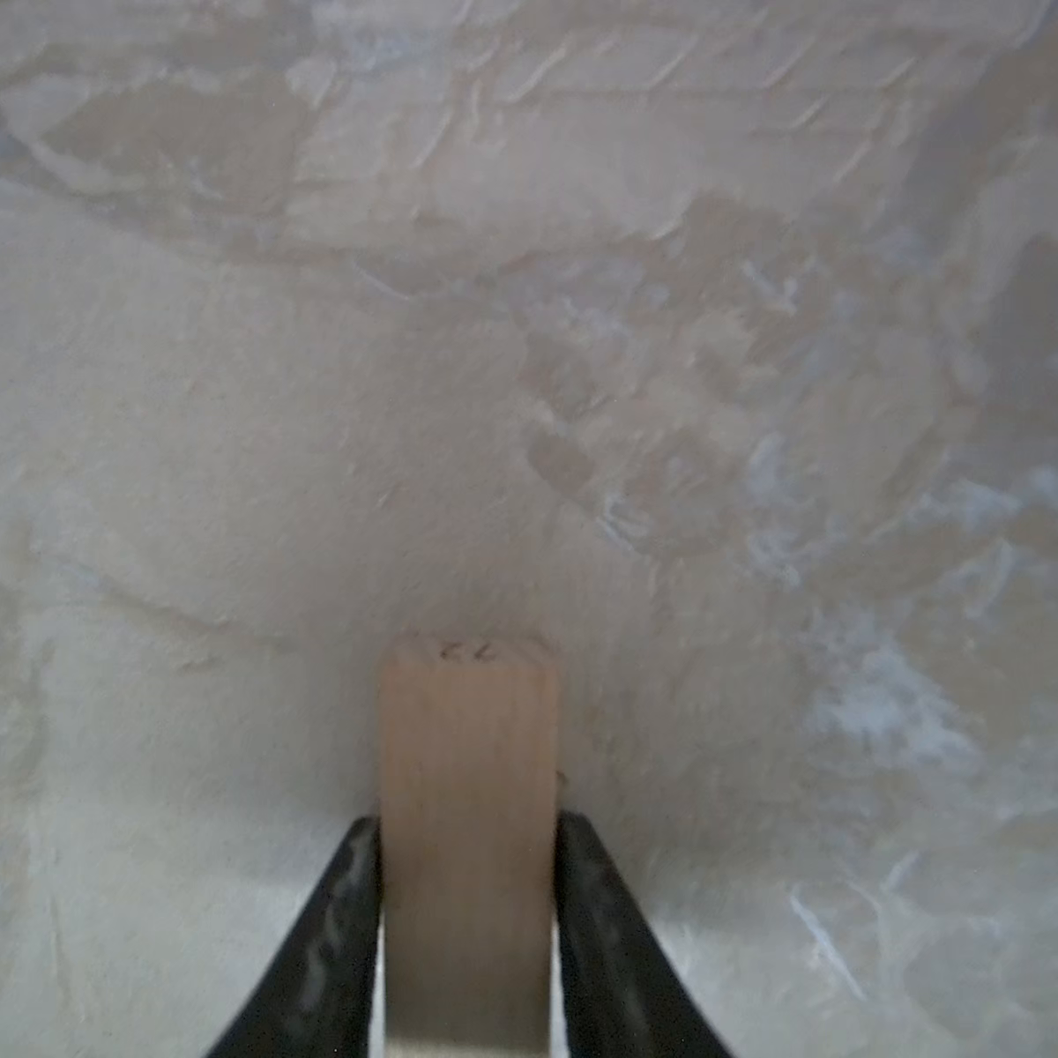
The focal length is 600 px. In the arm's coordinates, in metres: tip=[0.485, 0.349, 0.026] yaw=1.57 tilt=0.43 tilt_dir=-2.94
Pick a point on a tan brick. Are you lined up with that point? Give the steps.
Tan brick: at (467, 724)
Going straight down, the gripper lands at: (463, 862)
Gap right in the picture ≈ 0.002 m
Gap up in the picture ≈ 0.025 m
Picture right, in the arm's axes = (cos(yaw), sin(yaw)) = (cos(1.57), sin(1.57)) = (0.001, 1.000)
Picture up, in the arm's axes = (-sin(yaw), cos(yaw)) = (-1.000, 0.001)
Move = gap right × picture right + gap up × picture up = 0.002 × (0.001, 1.000) + 0.025 × (-1.000, 0.001) = (-0.025, 0.002) m
Target = tip + move = (0.485, 0.349) + (-0.025, 0.002) = (0.460, 0.351) m
Length of the move = √((-0.025)² + 0.002²) = 0.025 m
Lined up (within 0.02 m)? 0.025 ≥ 0.02, so no
